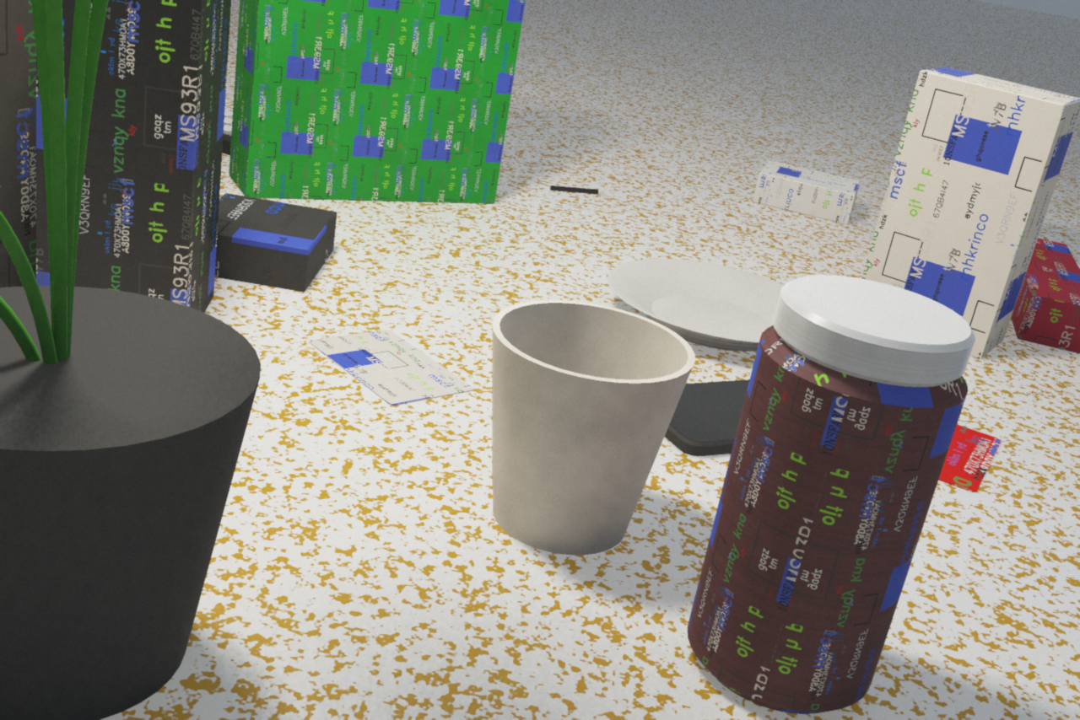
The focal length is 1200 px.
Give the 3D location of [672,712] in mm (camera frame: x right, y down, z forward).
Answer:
(47, 125, 426)

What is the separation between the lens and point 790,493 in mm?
403

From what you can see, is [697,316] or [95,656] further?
[697,316]

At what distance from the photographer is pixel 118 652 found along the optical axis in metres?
0.366

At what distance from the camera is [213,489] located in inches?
14.36

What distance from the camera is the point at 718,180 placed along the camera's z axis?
47.27 inches

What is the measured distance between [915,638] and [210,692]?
282mm

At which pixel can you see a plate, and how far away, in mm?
(699, 300), 837 mm

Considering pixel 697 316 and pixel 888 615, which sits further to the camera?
pixel 697 316

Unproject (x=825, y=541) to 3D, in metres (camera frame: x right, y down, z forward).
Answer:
(0.096, 0.061, 0.403)

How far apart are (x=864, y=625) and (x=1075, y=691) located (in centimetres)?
12.3

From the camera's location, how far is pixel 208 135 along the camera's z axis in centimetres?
62.8

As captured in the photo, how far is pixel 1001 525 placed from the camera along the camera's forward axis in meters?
0.603

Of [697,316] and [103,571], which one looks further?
[697,316]

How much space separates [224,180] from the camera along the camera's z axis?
0.931 m

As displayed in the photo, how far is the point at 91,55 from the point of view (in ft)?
1.109

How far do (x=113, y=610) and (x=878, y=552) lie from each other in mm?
246

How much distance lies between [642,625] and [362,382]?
0.229 metres
